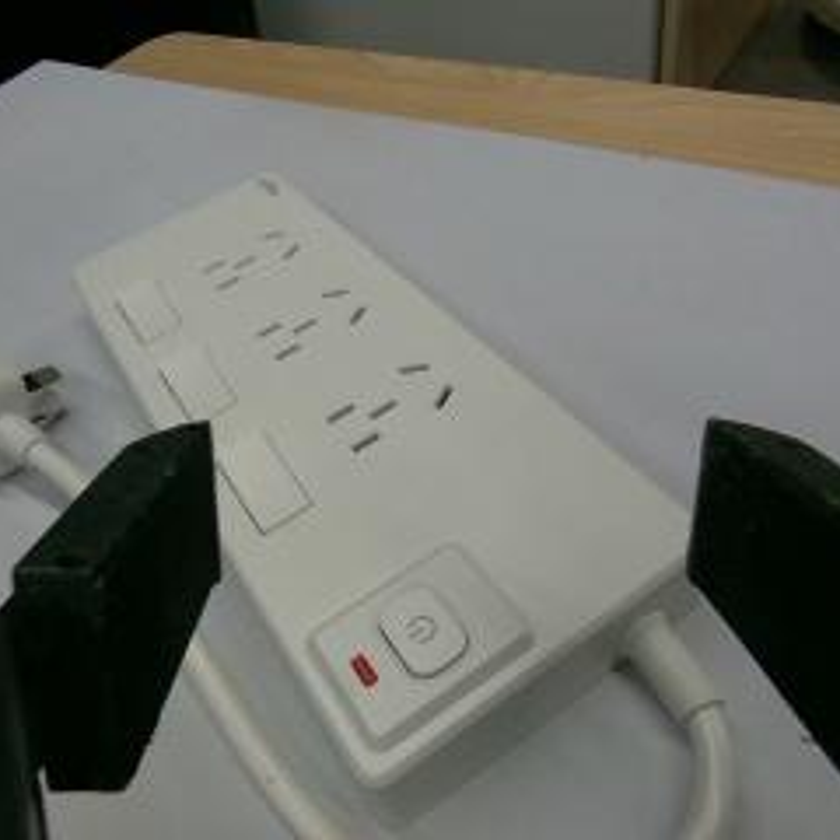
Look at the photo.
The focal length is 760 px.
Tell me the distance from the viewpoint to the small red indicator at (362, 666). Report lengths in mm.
146 millimeters
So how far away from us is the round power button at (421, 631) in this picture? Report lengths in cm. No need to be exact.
15 centimeters
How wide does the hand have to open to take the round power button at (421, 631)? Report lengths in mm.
14 millimeters
